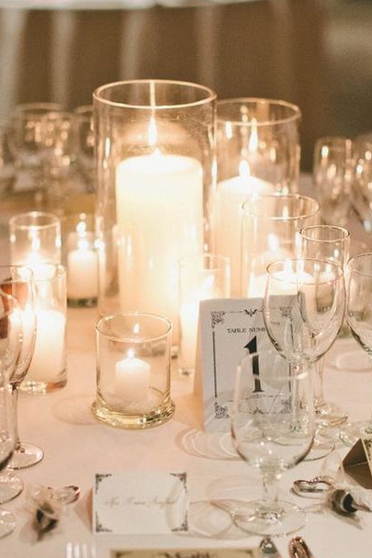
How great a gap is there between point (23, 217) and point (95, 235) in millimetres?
150

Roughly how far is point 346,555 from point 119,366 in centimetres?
46

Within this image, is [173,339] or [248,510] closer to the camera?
[248,510]

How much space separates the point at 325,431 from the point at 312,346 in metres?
0.14

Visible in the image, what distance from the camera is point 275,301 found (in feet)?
4.99

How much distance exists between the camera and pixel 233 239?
1.98 m

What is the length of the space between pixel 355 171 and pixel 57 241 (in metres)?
0.63

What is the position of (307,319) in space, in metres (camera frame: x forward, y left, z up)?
(1.53, -0.17, -0.06)

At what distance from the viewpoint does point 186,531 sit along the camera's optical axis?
1321mm

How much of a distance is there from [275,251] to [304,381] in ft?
2.05

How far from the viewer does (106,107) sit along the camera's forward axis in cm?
180

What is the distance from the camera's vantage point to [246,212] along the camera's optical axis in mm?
1841

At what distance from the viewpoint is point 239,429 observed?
1.28 metres

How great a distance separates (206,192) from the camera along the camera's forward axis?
6.12 feet

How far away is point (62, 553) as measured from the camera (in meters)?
1.28

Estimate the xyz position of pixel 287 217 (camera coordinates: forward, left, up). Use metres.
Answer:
(1.90, -0.17, 0.10)

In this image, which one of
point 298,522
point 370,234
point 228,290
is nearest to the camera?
point 298,522

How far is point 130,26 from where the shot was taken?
392 centimetres

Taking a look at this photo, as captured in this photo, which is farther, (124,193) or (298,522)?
(124,193)

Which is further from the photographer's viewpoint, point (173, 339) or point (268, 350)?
point (173, 339)

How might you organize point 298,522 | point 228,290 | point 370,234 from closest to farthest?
point 298,522
point 228,290
point 370,234

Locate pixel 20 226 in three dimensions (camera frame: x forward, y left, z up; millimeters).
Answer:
(1969, 294, 93)

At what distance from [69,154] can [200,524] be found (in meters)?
1.24
